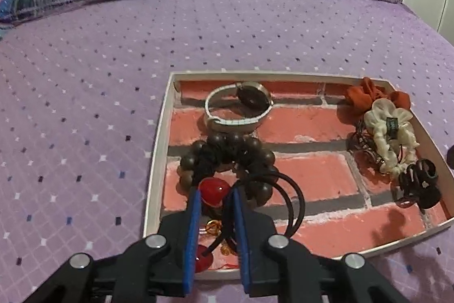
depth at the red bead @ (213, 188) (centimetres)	12.6
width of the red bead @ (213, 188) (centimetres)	1.5
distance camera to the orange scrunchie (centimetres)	28.6
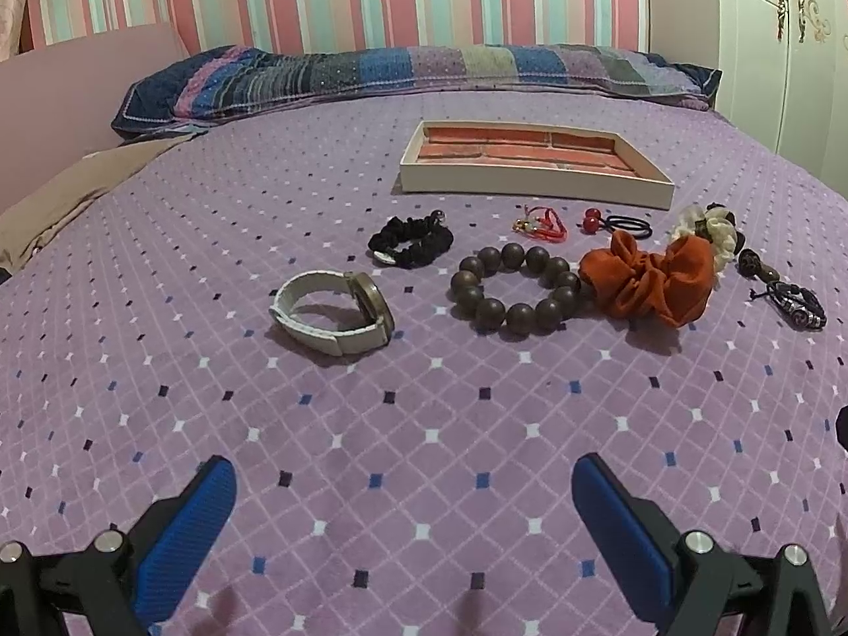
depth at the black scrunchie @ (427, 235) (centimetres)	33.8
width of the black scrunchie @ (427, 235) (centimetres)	7.3
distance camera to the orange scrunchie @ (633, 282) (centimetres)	23.7
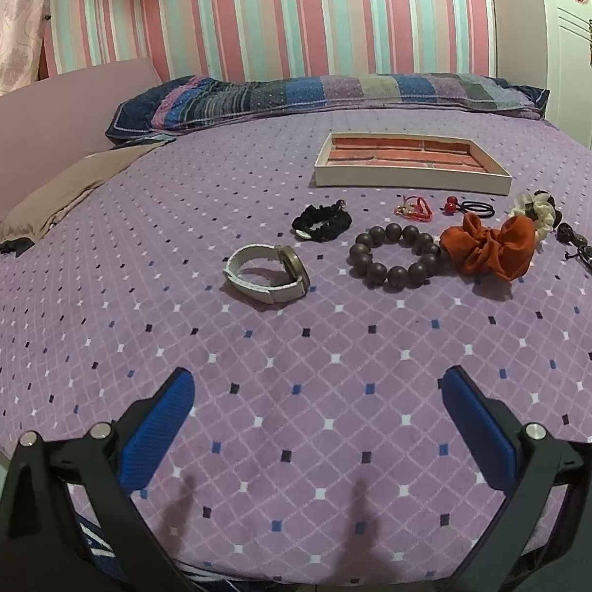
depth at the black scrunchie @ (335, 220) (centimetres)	35.3
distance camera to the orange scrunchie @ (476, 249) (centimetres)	25.3
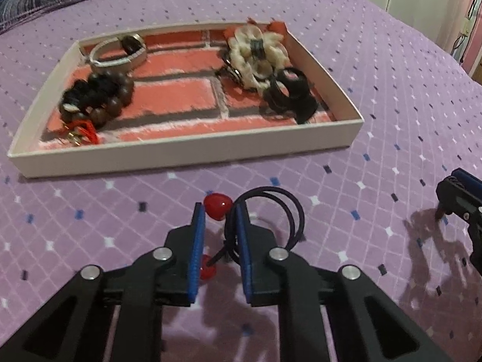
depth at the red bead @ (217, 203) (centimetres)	12.5
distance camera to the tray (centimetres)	17.7
